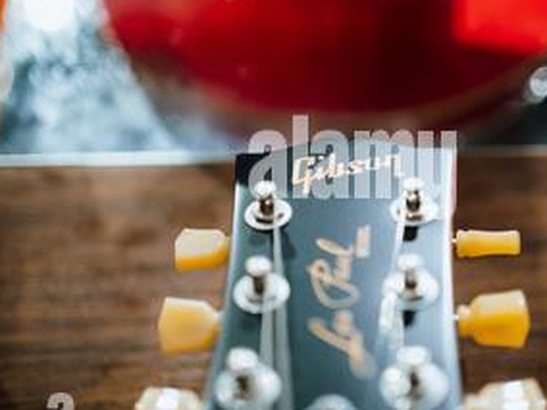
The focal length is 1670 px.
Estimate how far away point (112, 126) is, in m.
0.715
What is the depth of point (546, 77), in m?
0.729
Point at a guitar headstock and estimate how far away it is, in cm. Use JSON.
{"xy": [341, 318], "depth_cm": 53.5}
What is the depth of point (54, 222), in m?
0.684
